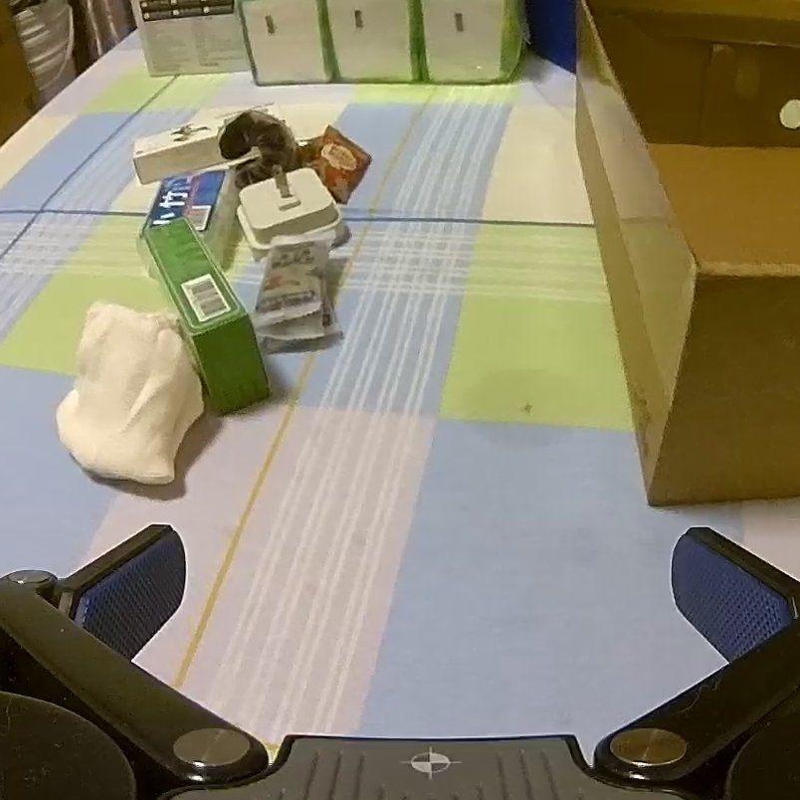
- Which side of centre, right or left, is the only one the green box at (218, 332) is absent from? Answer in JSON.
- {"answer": "right"}
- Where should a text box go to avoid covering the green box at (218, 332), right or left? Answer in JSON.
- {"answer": "right"}
